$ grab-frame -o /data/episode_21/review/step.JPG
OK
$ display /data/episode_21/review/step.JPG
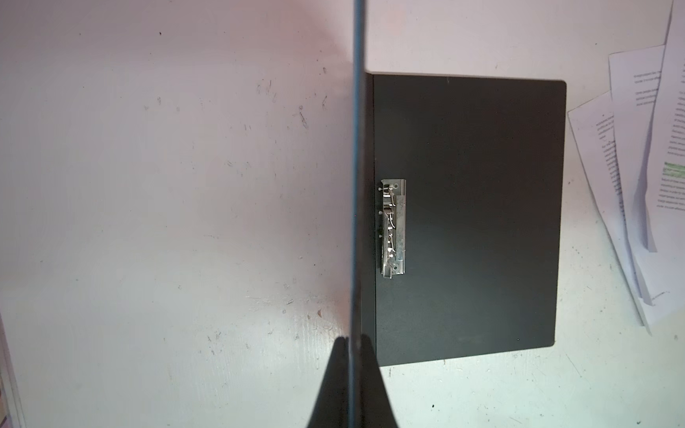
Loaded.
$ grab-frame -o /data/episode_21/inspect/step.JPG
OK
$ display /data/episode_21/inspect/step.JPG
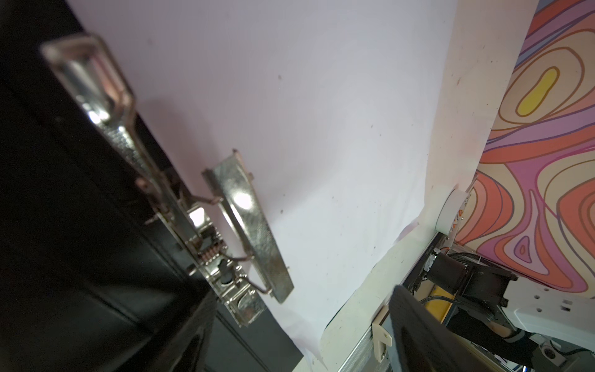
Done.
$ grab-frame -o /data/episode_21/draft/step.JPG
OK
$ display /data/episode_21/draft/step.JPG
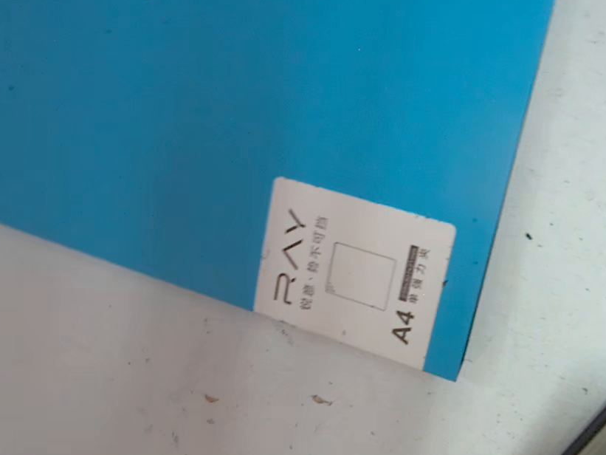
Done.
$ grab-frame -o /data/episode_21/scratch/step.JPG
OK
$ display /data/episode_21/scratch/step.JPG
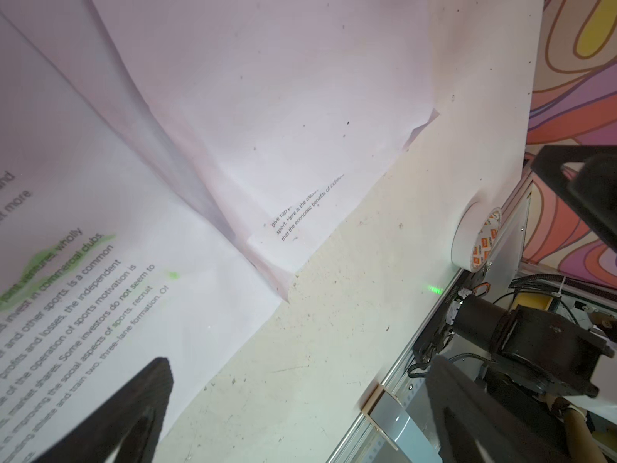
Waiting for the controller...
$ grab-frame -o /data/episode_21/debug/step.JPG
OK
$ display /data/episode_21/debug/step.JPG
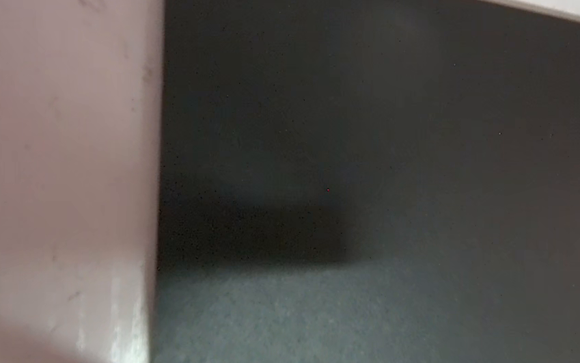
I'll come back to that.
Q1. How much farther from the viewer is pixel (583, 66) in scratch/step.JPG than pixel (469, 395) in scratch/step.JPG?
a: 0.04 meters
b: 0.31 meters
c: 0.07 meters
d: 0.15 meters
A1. b: 0.31 meters

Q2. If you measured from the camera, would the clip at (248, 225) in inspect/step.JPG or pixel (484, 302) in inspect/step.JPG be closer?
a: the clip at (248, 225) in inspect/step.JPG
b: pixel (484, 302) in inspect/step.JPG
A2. a: the clip at (248, 225) in inspect/step.JPG

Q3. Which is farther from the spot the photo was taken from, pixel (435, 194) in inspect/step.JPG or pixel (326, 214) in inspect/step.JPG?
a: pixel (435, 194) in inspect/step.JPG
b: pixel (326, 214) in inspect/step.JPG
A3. a: pixel (435, 194) in inspect/step.JPG

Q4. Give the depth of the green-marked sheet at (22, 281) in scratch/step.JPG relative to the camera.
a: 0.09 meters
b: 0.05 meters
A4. a: 0.09 meters

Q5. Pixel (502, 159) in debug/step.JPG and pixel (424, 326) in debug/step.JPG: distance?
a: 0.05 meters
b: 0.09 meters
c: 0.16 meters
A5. a: 0.05 meters

